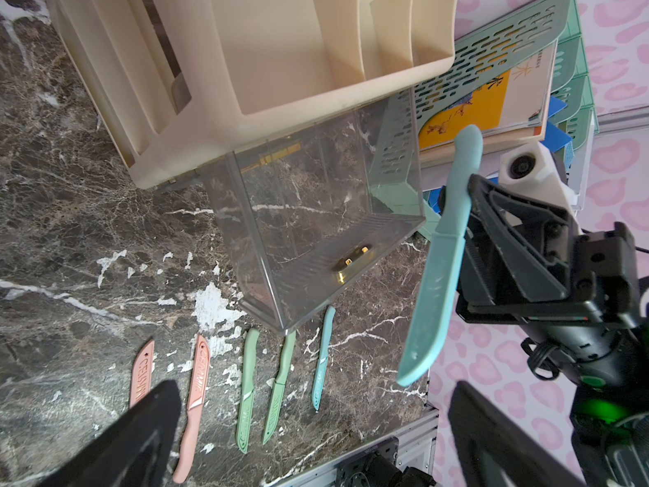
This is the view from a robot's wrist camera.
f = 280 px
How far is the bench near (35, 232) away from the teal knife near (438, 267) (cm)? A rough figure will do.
~34 centimetres

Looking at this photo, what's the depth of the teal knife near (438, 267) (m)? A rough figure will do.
~0.15 metres

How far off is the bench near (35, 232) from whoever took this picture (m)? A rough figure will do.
~0.26 metres

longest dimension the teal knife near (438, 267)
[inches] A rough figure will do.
~6 inches

